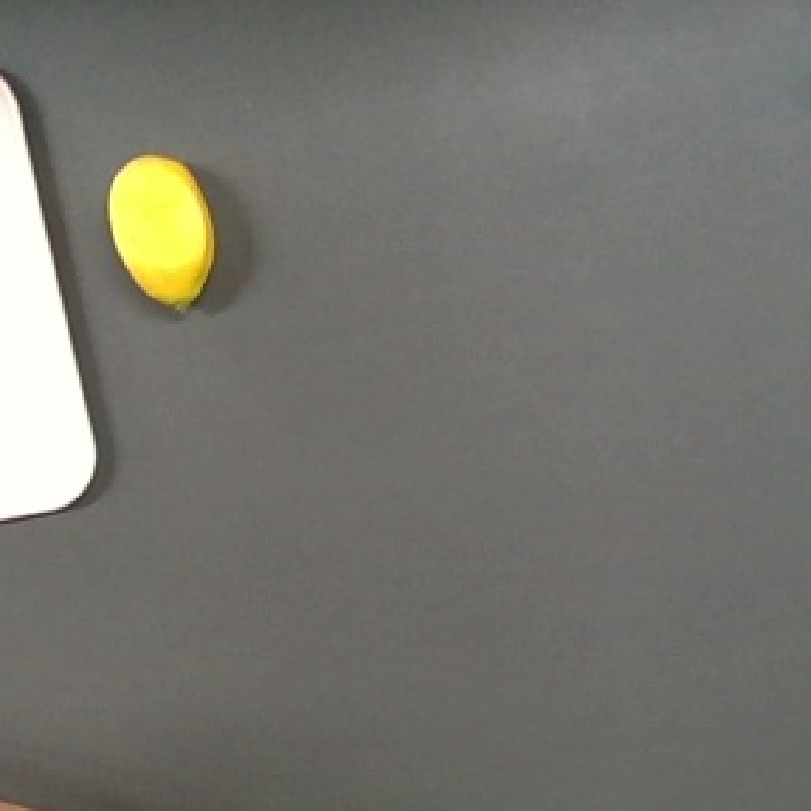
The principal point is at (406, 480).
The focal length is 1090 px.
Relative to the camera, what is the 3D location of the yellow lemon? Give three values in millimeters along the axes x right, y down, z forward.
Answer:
[-139, -149, 604]
